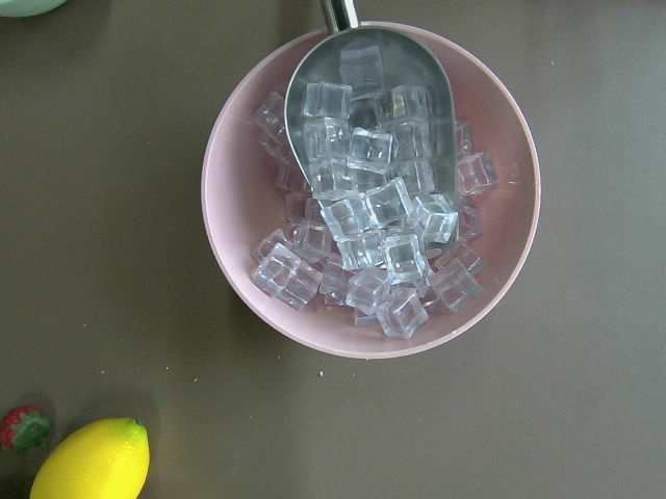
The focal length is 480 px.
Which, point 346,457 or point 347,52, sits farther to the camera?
point 346,457

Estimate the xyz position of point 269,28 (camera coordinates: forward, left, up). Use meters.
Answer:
(0.387, 0.053, 0.177)

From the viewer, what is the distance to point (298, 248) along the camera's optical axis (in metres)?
0.32

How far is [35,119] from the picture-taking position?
38.6cm

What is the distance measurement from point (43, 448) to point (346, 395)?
0.24m

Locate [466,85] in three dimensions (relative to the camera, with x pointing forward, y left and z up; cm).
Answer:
(30.2, -8.3, 10.2)

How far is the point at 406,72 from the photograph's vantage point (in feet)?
0.93

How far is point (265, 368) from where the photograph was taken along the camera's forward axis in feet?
1.24

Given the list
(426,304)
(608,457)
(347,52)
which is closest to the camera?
(347,52)

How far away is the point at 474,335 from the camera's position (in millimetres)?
376

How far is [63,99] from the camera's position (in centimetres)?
38.6

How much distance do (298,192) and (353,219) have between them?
7.7 centimetres

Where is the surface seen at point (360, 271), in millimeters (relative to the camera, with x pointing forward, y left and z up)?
(298, -16, -15)

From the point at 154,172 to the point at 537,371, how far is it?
340 mm

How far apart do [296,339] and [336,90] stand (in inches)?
5.95

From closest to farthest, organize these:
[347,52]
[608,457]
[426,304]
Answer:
1. [347,52]
2. [426,304]
3. [608,457]

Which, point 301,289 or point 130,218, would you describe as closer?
point 301,289

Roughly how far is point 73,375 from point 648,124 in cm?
49.7

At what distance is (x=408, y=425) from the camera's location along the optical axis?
37.4 centimetres

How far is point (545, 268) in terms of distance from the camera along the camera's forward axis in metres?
0.38

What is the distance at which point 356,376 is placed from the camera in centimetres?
37.6

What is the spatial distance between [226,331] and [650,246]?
34.0 cm

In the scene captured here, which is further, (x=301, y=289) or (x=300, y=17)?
(x=300, y=17)
